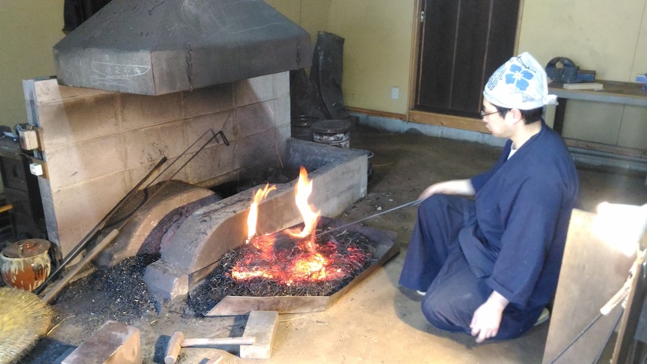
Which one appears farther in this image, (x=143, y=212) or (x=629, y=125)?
(x=629, y=125)

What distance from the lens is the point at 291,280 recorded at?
2695 mm

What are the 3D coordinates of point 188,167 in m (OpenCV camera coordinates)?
(-0.92, -0.10, 3.47)

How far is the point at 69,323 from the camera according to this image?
2521mm

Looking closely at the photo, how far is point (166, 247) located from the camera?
9.02 feet

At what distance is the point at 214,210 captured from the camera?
9.36ft

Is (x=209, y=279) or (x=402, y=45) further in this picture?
(x=402, y=45)

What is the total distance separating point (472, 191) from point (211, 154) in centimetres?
185

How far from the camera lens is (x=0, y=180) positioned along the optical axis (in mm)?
3502

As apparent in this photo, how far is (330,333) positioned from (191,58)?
5.01 feet

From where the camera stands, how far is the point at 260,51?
9.65 ft

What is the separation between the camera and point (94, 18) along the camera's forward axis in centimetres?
287

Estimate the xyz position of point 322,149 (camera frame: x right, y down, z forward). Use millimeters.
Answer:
(-8, -252, 3977)

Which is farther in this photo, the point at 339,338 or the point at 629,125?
the point at 629,125

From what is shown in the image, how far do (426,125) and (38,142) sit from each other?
432 centimetres

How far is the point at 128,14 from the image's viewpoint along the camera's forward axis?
2.75 meters

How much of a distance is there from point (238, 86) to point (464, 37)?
9.67 feet

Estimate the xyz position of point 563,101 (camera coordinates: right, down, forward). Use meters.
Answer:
(2.32, -0.78, 4.92)

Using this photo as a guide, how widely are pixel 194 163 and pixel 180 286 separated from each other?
1097mm

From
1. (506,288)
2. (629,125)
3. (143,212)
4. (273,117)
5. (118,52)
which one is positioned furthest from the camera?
(629,125)

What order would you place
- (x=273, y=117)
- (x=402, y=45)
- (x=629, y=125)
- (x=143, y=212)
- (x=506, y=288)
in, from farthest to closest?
(x=402, y=45) > (x=629, y=125) > (x=273, y=117) > (x=143, y=212) > (x=506, y=288)

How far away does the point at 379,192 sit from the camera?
427 cm

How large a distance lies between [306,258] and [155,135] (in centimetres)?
127
